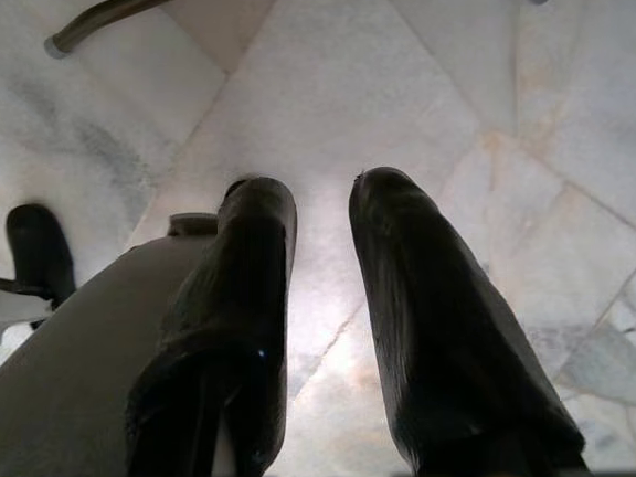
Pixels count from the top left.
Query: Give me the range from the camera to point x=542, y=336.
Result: 69.7 centimetres
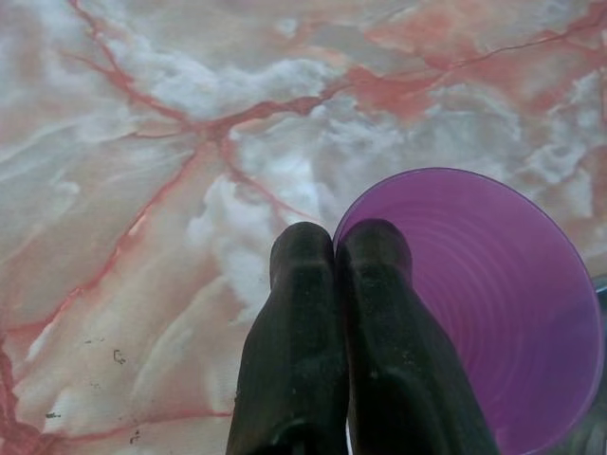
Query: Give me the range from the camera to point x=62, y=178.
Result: 20.8 centimetres
